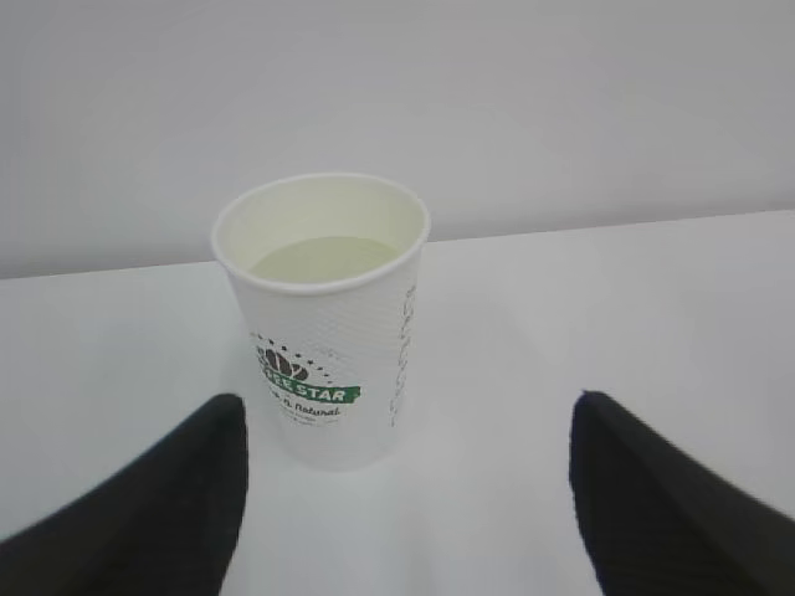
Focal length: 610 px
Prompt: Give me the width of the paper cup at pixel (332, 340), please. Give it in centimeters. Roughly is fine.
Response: 7 cm

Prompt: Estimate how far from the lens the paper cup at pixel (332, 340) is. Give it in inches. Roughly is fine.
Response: 9 in

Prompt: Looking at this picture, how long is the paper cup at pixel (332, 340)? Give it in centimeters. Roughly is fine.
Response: 13 cm

